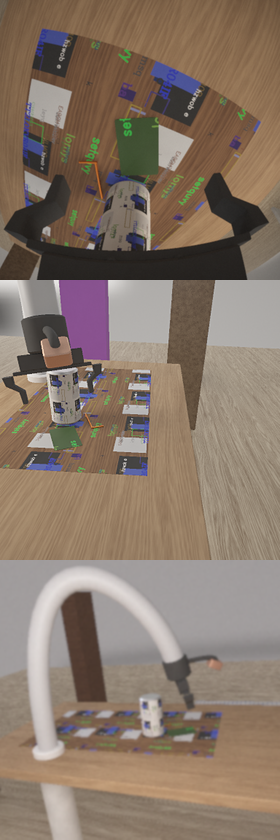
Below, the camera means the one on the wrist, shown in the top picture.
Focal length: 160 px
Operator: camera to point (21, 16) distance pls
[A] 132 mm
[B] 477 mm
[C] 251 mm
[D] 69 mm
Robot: A
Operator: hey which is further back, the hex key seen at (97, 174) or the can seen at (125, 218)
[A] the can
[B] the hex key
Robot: B
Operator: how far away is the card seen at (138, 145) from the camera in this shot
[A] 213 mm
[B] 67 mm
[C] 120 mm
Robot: A
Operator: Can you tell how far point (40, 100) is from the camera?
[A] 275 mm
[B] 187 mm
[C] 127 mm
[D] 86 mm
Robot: B
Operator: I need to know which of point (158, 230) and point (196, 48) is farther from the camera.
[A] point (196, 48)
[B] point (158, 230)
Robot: B
